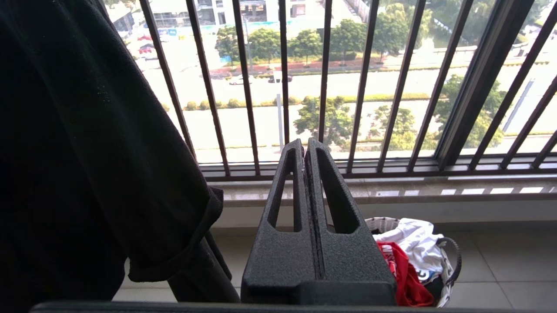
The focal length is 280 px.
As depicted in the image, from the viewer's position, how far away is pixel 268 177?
47.98 inches

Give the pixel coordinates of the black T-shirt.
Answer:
(87, 144)
